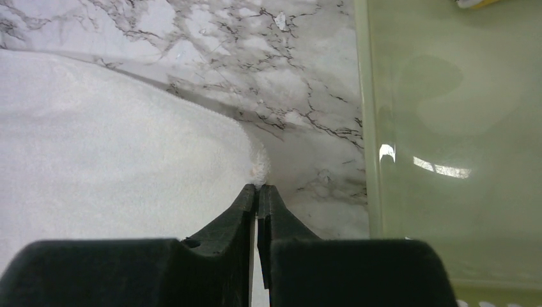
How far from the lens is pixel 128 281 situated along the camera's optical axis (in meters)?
0.03

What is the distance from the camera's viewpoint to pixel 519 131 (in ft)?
0.56

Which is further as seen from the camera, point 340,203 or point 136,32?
point 136,32

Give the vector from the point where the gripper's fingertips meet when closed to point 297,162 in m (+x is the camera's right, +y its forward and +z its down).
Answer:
(0.026, 0.069, -0.013)

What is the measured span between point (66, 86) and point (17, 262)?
314 mm

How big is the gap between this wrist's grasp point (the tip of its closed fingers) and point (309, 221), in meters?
0.09

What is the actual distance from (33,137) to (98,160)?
0.09m

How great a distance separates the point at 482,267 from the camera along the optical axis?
0.19m

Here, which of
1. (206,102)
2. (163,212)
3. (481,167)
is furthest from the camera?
(163,212)

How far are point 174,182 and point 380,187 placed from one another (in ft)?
0.58

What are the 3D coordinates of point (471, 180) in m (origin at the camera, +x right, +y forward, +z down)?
(0.132, 0.182, 0.017)

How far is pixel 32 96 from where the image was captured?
29.1 cm

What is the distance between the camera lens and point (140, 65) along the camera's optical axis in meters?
0.25

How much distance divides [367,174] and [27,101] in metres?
0.35

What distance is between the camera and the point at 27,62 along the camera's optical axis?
0.29 metres

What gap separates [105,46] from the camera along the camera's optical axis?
0.26 meters

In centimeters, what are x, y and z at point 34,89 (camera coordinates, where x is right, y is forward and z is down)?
(-25.2, 28.9, -7.0)

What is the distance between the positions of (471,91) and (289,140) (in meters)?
0.12

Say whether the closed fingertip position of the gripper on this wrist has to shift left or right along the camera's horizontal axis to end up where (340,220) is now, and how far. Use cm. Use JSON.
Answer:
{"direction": "right", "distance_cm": 5.9}

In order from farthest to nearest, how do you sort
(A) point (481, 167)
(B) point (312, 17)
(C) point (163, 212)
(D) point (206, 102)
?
1. (C) point (163, 212)
2. (D) point (206, 102)
3. (B) point (312, 17)
4. (A) point (481, 167)

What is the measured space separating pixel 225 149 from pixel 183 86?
0.07 metres

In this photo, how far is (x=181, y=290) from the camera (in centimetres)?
3.7

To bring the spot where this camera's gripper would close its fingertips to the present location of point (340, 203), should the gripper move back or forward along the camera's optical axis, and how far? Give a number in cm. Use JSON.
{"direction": "forward", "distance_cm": 6.3}

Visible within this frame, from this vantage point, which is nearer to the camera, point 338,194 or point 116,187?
point 338,194

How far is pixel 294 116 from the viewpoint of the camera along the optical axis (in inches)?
8.44

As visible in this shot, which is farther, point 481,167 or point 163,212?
point 163,212

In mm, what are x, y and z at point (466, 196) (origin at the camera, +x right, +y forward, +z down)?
(130, 184, 27)
